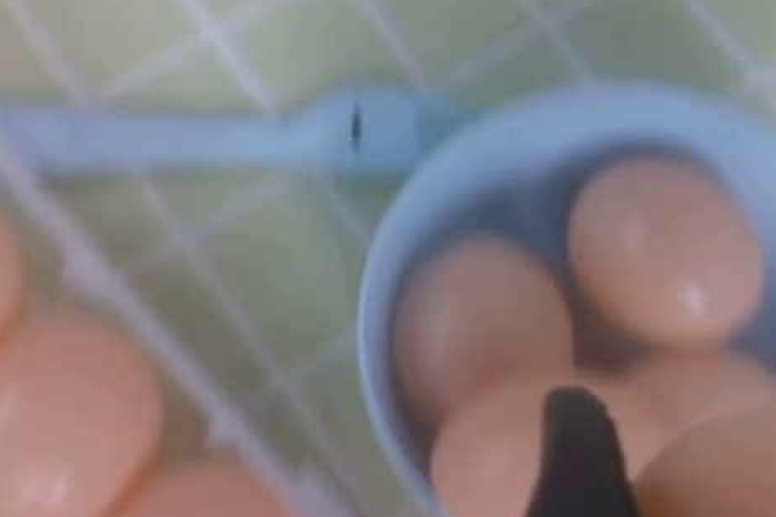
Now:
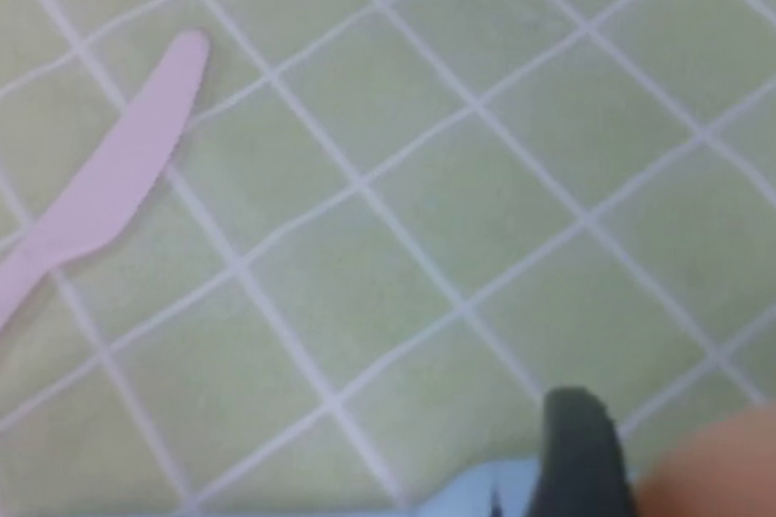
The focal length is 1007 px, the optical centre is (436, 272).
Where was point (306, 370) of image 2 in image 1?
[188, 4]
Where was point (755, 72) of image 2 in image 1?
out of view
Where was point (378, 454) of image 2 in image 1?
[253, 81]
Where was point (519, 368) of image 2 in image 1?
[380, 20]
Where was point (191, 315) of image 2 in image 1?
out of view
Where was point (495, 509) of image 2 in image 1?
[356, 120]
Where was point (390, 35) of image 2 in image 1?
out of view
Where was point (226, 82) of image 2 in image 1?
out of view
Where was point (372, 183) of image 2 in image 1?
out of view
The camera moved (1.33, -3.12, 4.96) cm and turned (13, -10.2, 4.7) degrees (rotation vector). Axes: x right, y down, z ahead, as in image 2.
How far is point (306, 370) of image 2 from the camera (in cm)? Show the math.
Same point in image 1: (188, 4)
Lens distortion: small
Without the rotation = (188, 4) rotated by (-13, 10.2, -4.7) degrees = (367, 256)
Disparity in y = 256 - 370 = -114 px
Pixels from centre = 256 - 272 = -16 px
Depth = (focal length * move down - pixels from centre * move ahead) / disparity = (1007 * (-3.12) - (-16) * 4.96) / (-114) = (-3141.84 - (-79.36)) / (-114) = -3062.48 / (-114) = 26.9 cm
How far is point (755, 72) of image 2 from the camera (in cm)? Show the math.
Same point in image 1: out of view, so can't triangulate
Depth ~ 29.5 cm
